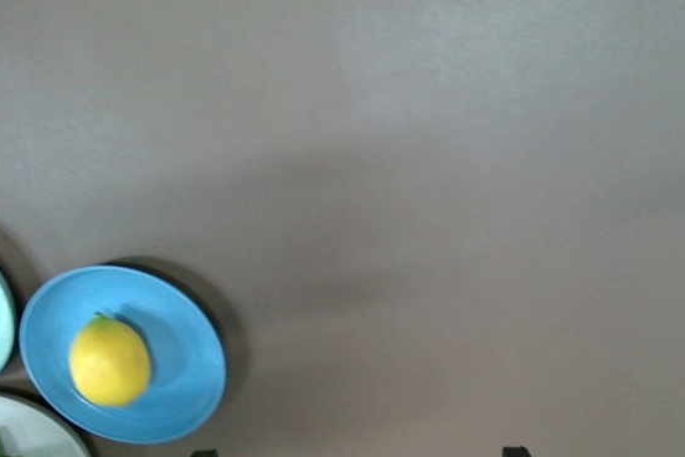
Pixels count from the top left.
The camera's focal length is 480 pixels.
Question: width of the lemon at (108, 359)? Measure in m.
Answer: Around 0.078 m across.

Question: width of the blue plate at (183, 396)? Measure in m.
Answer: Around 0.196 m across.

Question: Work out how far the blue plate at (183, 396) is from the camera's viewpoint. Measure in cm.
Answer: Somewhere near 49.5 cm.

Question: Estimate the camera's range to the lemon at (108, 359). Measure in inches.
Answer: The depth is 16.9 in.

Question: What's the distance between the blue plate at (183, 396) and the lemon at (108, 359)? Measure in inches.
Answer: They're about 3.5 in apart.

